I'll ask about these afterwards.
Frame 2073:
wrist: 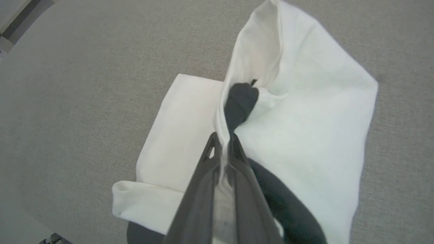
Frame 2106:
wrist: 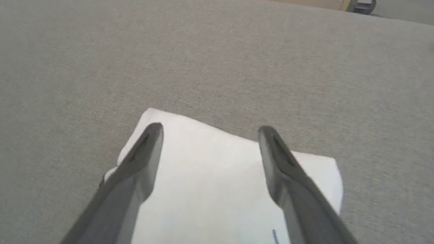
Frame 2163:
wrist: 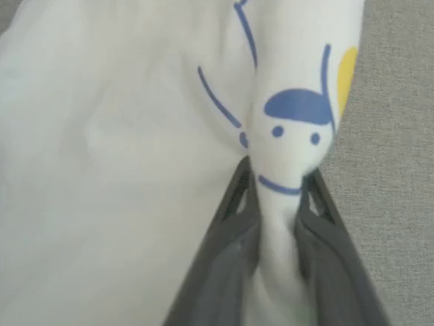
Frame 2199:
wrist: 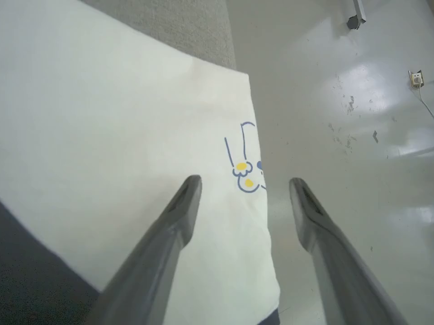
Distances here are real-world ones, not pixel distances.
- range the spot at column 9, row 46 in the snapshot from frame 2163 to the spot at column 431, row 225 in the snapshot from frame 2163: 240 mm.
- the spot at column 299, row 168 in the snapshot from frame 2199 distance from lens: 690 mm.
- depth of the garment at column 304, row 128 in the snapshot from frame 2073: 160 mm.
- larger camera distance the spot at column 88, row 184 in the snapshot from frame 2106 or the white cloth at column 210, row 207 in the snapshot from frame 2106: The spot at column 88, row 184 in the snapshot from frame 2106.
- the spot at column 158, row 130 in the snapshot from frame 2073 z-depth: 209 mm.
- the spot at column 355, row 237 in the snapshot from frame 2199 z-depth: 771 mm.
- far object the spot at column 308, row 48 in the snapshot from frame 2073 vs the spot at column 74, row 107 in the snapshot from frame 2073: The spot at column 74, row 107 in the snapshot from frame 2073.
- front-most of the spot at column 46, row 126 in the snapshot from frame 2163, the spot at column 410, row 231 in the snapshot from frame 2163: The spot at column 46, row 126 in the snapshot from frame 2163.
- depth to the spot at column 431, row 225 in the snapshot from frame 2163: 210 mm.
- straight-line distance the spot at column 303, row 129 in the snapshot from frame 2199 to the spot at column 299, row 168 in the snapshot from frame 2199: 143 mm.
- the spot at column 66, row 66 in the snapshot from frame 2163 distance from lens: 167 mm.
